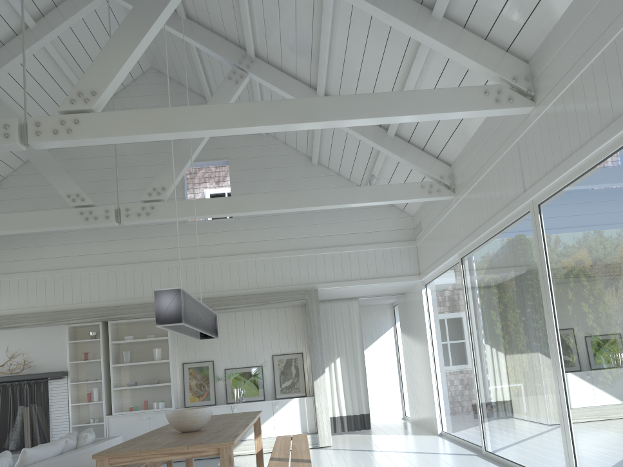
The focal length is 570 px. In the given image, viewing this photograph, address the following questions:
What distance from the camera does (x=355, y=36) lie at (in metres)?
5.78

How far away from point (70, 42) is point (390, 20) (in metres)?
5.07

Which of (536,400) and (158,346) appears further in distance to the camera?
(158,346)

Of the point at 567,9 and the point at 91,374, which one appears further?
the point at 91,374

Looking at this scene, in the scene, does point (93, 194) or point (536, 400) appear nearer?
point (536, 400)

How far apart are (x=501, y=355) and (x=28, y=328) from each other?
7.04 m

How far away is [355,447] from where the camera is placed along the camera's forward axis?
26.2 ft

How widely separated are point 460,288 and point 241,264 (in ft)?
11.5

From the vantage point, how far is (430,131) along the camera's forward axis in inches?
259

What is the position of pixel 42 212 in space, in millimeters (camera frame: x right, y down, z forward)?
(-3133, -234, 6724)

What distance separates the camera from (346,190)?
688 cm

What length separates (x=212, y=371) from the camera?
8871mm

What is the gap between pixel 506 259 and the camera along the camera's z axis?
17.9ft

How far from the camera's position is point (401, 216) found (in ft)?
30.2

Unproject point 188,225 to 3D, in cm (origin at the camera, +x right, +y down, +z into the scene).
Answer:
(-195, -13, 909)

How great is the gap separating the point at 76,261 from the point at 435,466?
6174mm

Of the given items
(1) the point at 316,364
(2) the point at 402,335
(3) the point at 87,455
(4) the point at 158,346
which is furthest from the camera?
(2) the point at 402,335

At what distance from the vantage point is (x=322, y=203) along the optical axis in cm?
683

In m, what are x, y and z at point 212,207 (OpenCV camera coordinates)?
(-1.16, -0.30, 6.79)

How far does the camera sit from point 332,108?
15.1 feet

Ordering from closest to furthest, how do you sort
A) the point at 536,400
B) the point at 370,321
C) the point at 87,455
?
the point at 536,400
the point at 87,455
the point at 370,321

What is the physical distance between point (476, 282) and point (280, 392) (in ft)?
12.8

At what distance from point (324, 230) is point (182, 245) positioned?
7.42 ft
